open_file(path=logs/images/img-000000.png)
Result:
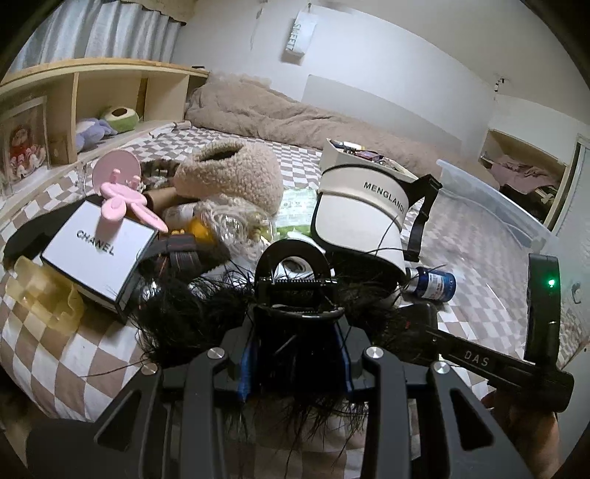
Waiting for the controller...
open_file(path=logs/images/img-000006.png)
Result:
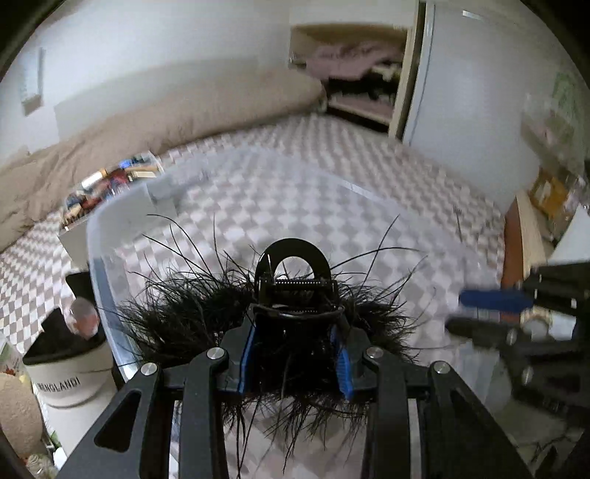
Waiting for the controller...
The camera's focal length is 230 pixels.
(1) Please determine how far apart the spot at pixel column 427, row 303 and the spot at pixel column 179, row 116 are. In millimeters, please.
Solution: approx 998 mm
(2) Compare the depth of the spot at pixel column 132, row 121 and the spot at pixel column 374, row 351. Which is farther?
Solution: That would be the spot at pixel column 132, row 121.
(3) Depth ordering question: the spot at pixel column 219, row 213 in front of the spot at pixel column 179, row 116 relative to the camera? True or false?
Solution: True.
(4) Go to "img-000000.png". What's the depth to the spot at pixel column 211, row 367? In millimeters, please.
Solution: Maybe 68 mm.
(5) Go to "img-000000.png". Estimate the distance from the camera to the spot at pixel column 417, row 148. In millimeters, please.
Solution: 997 mm, roughly.
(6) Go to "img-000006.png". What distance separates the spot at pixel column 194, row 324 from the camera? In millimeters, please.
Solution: About 117 mm from the camera.
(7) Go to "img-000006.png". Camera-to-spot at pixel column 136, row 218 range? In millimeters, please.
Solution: Depth: 235 mm.
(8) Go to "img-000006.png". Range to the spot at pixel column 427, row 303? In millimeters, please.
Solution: About 353 mm.
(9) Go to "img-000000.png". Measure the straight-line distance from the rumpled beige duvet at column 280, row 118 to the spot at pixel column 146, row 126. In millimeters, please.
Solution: Somewhere around 617 mm.
